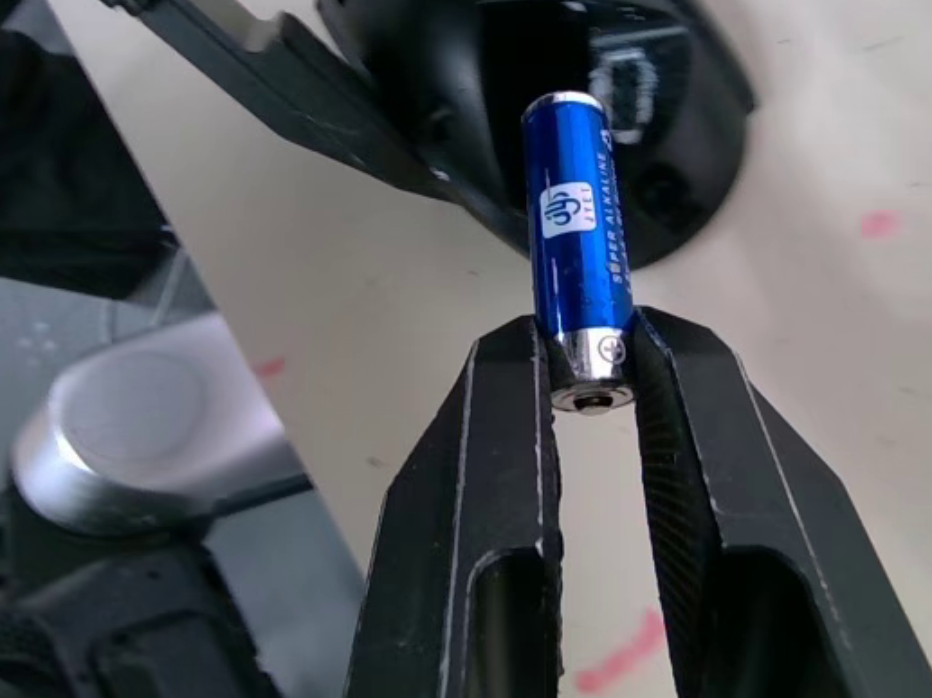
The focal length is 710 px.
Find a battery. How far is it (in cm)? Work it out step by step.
Pixel: (579, 242)
Endpoints: (564, 93), (594, 409)
Size in the image = √((594 − 564)² + (409 − 93)²) = 317 px
Actual size ≈ 4.8 cm
Depth = focal length × actual size / size in the image = 710 × 4.8 / 317 = 10.8 cm
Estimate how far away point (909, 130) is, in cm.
12.6
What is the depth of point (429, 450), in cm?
7.0
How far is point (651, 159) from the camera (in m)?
0.122
